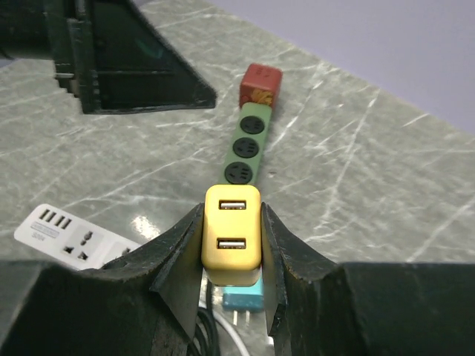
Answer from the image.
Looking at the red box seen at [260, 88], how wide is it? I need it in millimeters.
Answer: 59 mm
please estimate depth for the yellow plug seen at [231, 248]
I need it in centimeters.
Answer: 12.3 cm
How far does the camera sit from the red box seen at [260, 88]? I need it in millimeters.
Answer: 435 mm
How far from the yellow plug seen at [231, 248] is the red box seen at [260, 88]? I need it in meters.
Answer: 0.352 m
